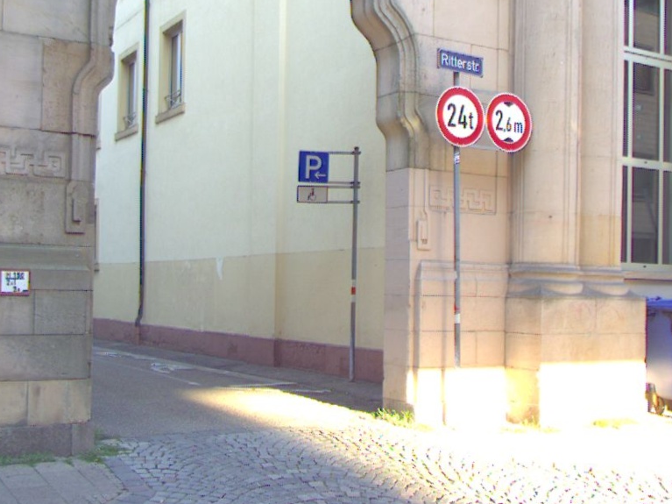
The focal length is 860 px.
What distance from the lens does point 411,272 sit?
29.3 feet

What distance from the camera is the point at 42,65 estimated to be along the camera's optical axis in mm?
6852

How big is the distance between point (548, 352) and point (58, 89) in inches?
217

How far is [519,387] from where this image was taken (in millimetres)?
9195

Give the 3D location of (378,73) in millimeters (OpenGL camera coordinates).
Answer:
(422, 1783, -9122)

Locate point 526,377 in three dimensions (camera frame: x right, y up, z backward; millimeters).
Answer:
(1933, -1245, -9149)

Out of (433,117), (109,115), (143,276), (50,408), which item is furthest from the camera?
(109,115)

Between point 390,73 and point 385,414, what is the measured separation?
11.0ft

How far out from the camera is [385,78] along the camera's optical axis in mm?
9020

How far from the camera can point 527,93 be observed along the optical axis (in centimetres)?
941

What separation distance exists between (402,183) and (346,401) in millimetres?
2441

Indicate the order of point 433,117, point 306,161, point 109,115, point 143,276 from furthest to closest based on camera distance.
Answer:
point 109,115 → point 143,276 → point 306,161 → point 433,117

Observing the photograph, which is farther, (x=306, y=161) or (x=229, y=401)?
(x=306, y=161)

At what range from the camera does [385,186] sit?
30.2 feet

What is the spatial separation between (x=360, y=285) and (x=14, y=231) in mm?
5878

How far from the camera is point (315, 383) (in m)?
11.0

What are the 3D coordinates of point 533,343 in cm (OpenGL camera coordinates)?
(199, -90, -908)

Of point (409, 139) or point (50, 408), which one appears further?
point (409, 139)

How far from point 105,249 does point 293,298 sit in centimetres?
892

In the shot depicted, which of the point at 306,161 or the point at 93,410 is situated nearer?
the point at 93,410

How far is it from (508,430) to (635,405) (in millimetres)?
2014

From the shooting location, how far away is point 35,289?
6686 millimetres

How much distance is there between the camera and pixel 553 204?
940cm
